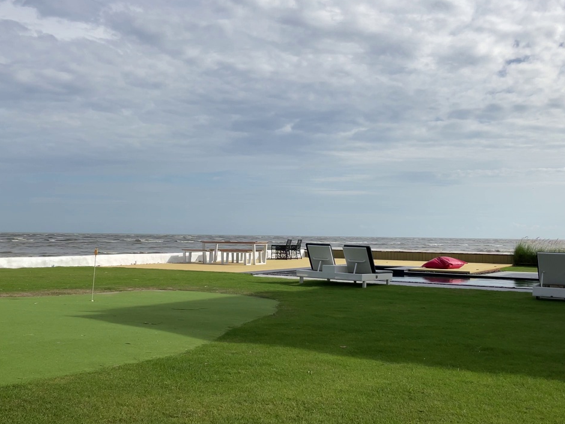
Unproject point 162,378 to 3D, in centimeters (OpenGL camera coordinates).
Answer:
(-89, -123, -459)

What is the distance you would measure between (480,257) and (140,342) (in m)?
20.9

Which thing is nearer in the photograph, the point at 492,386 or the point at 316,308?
the point at 492,386

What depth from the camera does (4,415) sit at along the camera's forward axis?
358 centimetres

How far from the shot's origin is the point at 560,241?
24.8 m

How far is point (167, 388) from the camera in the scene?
4291 mm

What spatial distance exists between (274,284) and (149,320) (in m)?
6.01

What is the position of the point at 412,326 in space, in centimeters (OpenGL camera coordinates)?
(156, -138, -750)

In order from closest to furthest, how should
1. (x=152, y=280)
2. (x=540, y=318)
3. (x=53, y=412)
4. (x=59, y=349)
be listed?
1. (x=53, y=412)
2. (x=59, y=349)
3. (x=540, y=318)
4. (x=152, y=280)

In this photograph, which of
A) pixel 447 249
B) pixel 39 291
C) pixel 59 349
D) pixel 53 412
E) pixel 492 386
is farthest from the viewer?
pixel 447 249

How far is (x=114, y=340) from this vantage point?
605 centimetres

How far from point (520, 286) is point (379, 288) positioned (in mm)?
3214

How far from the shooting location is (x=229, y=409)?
3.83 metres

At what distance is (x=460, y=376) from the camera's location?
191 inches

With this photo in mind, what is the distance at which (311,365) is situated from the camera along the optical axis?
5126 mm

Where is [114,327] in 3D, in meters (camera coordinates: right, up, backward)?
(-1.87, -1.29, -6.89)

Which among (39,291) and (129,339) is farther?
(39,291)

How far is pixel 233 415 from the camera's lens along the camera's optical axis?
3724mm

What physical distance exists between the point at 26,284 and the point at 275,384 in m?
9.35

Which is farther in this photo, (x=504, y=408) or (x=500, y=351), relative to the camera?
(x=500, y=351)

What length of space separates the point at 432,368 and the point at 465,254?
2130 cm

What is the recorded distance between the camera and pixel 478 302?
10.3 m

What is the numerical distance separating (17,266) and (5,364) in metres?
14.9
